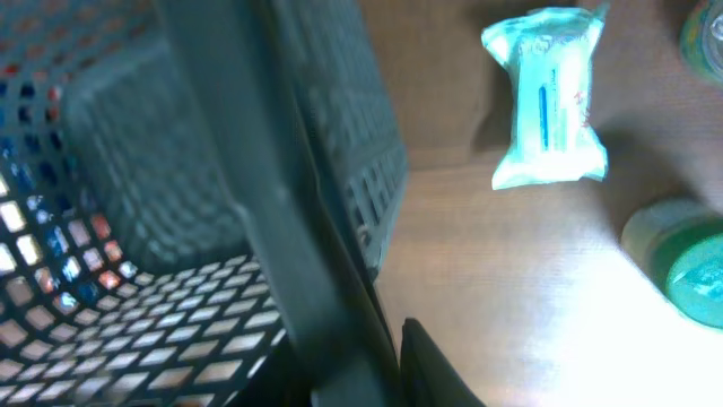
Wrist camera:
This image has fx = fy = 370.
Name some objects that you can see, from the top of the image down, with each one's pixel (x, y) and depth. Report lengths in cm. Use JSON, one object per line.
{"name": "light blue plastic packet", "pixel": [546, 53], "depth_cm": 25.1}
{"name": "green lidded jar", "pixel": [678, 242], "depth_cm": 23.0}

